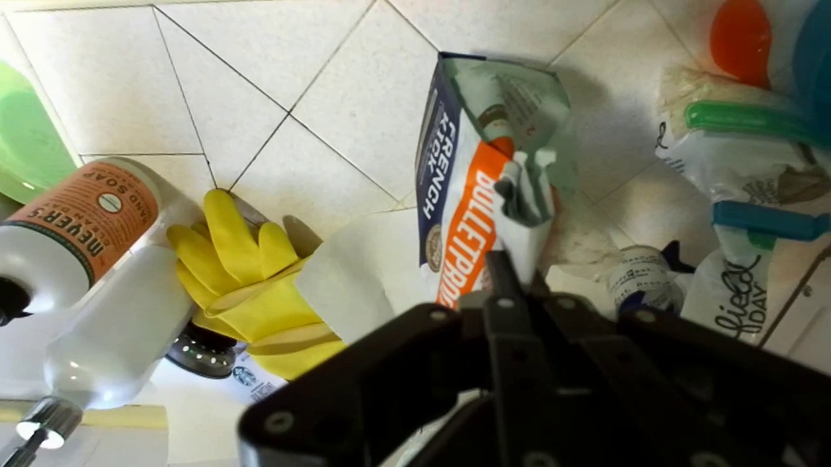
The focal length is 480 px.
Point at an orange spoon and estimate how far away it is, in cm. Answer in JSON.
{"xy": [740, 33], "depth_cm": 28.4}
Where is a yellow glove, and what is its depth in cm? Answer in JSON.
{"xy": [237, 271], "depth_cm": 39.4}
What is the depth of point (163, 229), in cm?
42.2
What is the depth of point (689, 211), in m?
0.367
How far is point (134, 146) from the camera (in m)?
0.380
